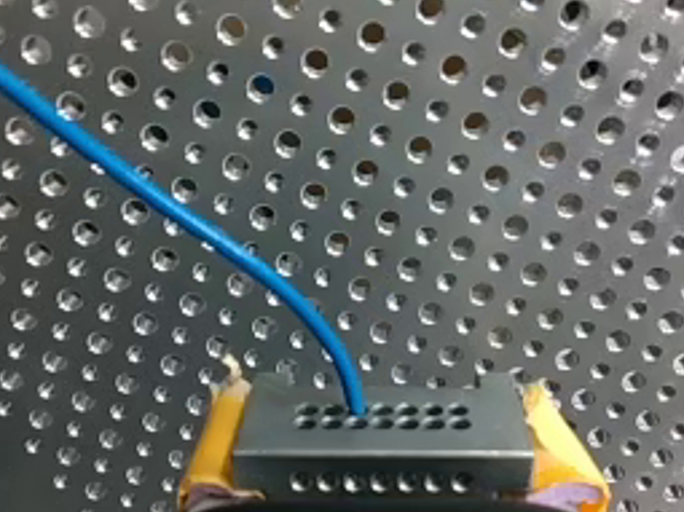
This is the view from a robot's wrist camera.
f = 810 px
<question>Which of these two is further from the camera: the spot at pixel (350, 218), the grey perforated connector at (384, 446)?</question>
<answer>The spot at pixel (350, 218).</answer>
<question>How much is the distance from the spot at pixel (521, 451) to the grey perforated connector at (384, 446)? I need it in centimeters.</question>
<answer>1.8 centimeters.</answer>
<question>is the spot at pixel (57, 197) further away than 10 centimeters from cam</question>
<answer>Yes.</answer>
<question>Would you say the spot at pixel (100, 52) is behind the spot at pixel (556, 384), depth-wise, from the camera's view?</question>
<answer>No.</answer>
